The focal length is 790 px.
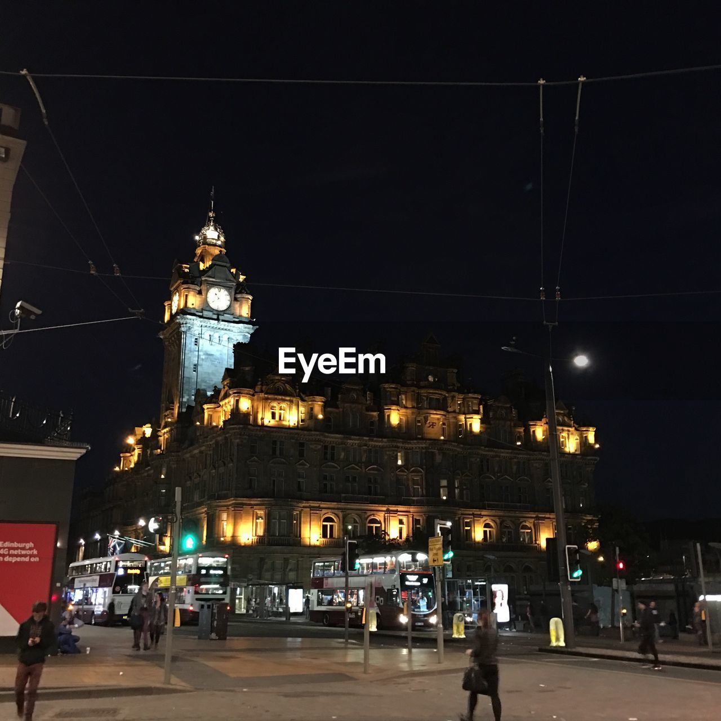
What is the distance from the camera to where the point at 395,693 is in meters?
15.5

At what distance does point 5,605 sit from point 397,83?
16153mm

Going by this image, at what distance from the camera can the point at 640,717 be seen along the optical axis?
12.2 m

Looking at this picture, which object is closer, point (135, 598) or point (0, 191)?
point (0, 191)

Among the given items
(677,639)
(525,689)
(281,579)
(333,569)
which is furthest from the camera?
(281,579)

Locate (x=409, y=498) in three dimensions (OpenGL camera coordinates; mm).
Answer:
(4921, -13749, -79125)

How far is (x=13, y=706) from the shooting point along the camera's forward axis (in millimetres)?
13305

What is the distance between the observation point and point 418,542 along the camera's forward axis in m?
72.1

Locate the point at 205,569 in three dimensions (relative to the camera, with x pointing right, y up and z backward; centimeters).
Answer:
(-846, -1144, -4334)

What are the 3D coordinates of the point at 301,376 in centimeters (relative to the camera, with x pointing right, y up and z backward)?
(-599, -162, -7988)

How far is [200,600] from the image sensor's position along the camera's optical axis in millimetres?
43750

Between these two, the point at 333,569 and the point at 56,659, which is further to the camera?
the point at 333,569

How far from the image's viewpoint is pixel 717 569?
45.6 metres

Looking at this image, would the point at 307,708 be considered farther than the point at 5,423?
No

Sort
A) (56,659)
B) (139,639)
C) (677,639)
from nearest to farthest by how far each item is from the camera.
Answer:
(56,659), (139,639), (677,639)

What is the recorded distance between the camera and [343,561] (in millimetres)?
30969

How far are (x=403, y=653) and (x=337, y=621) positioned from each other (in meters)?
23.2

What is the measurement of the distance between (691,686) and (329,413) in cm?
6400

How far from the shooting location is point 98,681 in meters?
16.1

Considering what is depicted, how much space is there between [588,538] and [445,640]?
49959mm

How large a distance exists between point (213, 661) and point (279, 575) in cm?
5170

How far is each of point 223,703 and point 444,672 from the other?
7.33 m

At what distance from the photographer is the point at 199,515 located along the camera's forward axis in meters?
76.9
